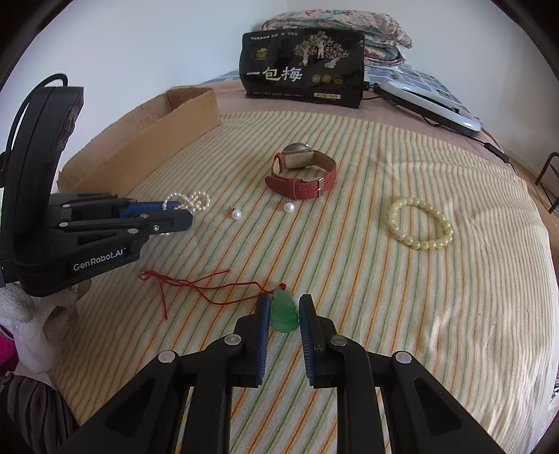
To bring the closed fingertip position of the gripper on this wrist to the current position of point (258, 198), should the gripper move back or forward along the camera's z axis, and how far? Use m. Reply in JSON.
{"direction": "forward", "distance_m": 0.055}

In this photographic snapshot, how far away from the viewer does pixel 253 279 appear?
143 millimetres

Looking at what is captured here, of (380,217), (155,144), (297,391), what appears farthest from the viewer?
(155,144)

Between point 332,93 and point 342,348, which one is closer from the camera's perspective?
point 342,348

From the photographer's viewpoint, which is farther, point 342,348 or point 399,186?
point 399,186

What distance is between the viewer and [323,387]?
2.50 inches

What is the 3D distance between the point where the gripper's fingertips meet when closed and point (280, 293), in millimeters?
6

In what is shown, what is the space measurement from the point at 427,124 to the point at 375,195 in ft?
0.873

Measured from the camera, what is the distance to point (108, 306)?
136 mm

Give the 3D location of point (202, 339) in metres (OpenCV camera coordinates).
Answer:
(-0.051, 0.062, 0.122)

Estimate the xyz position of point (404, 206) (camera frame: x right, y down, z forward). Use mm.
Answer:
(109, -32, 166)

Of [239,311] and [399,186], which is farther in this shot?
[399,186]

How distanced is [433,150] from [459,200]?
9.4 centimetres

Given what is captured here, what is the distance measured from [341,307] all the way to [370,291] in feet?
0.075

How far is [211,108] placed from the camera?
258mm

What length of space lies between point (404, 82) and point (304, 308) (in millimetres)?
873

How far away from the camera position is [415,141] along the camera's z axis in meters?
0.227

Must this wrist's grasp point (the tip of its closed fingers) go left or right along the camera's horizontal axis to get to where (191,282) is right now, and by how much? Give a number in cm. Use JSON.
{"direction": "left", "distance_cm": 6.6}

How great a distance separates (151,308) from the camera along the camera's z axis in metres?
0.135

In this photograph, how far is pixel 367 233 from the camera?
154 mm

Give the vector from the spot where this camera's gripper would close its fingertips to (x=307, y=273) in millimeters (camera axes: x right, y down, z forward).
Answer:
(16, -16, 12)

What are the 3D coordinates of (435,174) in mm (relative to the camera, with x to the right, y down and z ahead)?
(174, -78, 188)

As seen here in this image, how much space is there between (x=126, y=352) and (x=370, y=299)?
0.594 ft

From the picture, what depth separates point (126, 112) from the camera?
425 millimetres

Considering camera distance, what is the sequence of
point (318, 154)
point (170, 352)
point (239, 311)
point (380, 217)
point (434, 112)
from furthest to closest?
point (434, 112), point (318, 154), point (380, 217), point (239, 311), point (170, 352)

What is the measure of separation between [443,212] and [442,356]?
5.10 inches

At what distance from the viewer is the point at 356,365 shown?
0.199 feet
